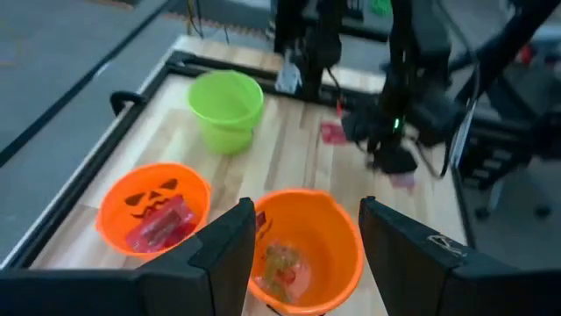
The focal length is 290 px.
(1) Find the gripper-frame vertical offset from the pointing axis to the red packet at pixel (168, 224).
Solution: 20.9 cm down
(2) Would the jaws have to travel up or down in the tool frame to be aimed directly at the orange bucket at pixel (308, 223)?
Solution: down
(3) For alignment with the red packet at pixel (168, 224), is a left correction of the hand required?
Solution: yes
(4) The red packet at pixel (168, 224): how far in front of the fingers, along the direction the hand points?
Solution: around 31.5 cm
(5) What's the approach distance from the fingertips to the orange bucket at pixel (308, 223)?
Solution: around 29.2 cm
